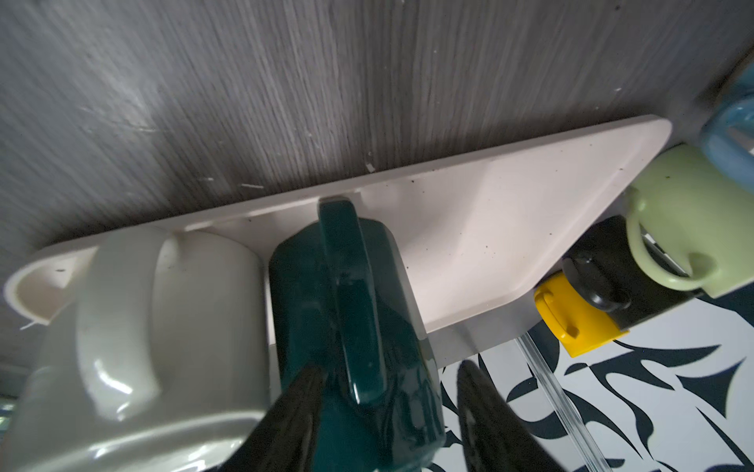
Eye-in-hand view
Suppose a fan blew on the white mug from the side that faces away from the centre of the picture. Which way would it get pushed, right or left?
right
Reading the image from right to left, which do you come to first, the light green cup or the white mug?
the light green cup
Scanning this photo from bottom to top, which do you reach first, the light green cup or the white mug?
the white mug
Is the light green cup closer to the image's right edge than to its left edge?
yes
